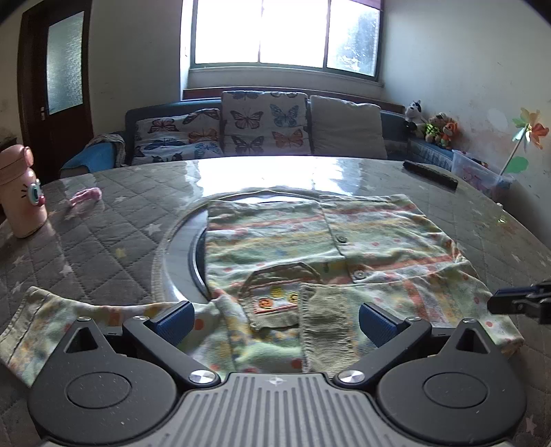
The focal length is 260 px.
### Hey, which is nearer the camera, the spot at pixel column 297, row 124 or the quilted counter at column 103, row 233?
A) the spot at pixel column 297, row 124 B) the quilted counter at column 103, row 233
B

### I need to know: is the patterned cardigan at column 309, row 247 over 20 cm from the camera?
A) No B) Yes
B

### What margin of depth does the spot at pixel column 420, row 104 have over the spot at pixel column 147, row 211?
A) 154.6 cm B) 220.9 cm C) 315.6 cm
A

